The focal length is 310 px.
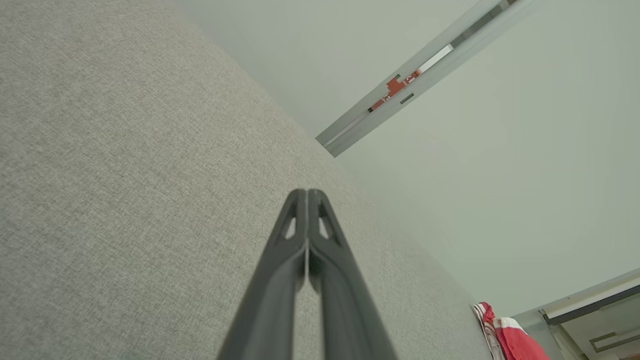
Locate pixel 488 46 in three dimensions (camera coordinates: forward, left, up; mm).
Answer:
(683, -359, 286)

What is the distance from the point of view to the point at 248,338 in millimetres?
55

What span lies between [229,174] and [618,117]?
36.16 inches

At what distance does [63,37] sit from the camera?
0.712 ft

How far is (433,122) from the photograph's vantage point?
78.1cm

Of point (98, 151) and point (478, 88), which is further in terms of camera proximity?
point (478, 88)

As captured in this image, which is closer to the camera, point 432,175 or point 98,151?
point 98,151

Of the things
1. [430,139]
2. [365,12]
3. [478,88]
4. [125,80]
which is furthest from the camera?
[430,139]

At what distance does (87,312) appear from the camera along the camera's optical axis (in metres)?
0.144

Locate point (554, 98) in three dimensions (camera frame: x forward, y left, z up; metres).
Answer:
(0.731, -0.535, 0.186)

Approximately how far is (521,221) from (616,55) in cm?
46.5

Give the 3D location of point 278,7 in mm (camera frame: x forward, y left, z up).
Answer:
(667, 89, 375)

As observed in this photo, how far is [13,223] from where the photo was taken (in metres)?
0.137

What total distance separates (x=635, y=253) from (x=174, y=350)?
1325 mm

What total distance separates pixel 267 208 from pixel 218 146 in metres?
0.074

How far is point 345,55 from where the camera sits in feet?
2.345

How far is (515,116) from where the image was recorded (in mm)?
760

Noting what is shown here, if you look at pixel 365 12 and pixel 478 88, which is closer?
pixel 365 12

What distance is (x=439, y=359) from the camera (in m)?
0.376

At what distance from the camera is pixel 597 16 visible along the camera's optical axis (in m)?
0.637

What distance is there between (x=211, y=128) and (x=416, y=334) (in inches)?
12.70

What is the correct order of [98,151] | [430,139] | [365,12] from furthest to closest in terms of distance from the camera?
[430,139]
[365,12]
[98,151]

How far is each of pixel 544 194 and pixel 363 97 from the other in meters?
0.567
